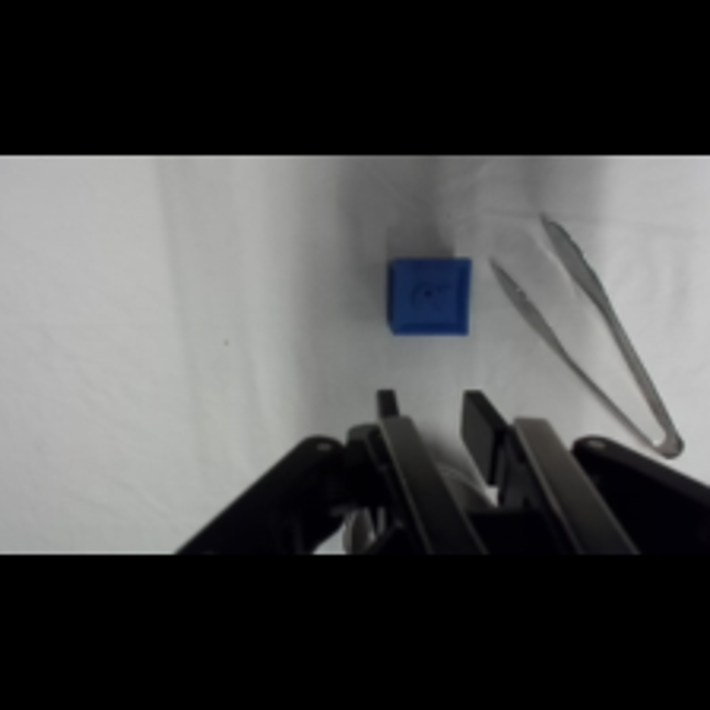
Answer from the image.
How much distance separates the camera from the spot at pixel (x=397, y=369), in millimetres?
342 mm

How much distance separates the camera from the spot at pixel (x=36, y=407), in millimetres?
353 mm

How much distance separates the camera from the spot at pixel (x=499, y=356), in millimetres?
339 mm

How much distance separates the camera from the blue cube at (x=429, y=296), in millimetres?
282 mm

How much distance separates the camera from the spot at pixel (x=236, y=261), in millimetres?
325 mm

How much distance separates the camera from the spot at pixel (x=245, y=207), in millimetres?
316 mm

